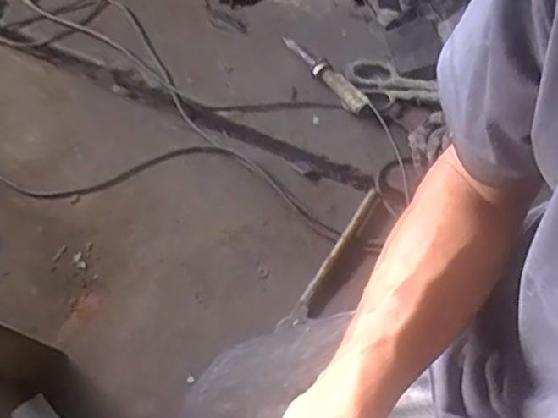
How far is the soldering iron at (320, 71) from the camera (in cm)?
91.4
